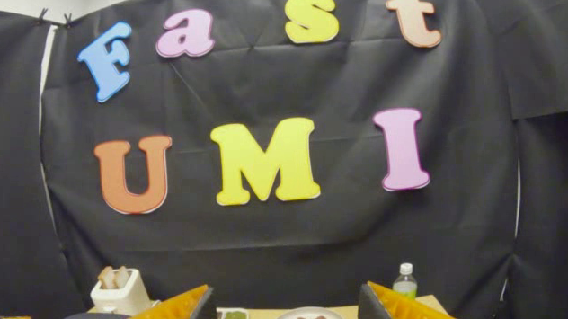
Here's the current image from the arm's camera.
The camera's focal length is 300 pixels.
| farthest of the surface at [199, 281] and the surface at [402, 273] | surface at [199, 281] |
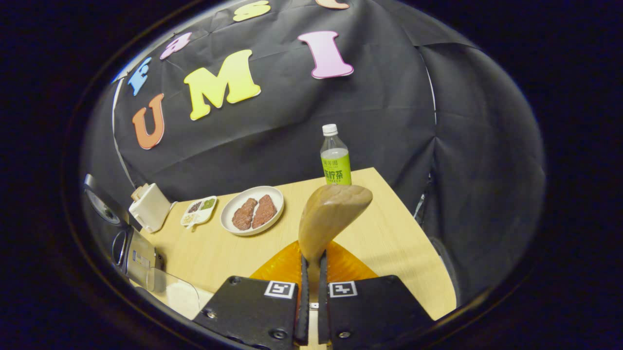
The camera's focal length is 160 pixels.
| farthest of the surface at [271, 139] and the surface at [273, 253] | surface at [271, 139] |
